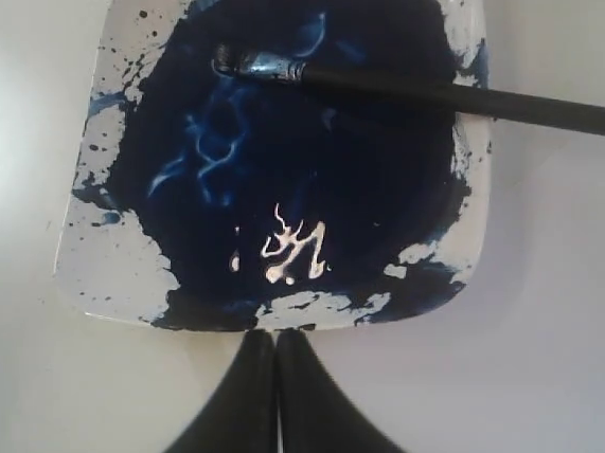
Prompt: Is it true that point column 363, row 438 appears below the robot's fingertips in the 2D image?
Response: yes

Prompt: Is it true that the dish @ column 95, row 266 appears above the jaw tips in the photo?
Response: yes

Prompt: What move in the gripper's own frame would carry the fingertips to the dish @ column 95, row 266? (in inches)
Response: left by 4, down by 2, forward by 7

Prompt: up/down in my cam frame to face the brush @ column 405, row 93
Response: up

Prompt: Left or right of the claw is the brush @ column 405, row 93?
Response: right

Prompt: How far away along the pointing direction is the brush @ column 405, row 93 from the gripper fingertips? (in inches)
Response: 7

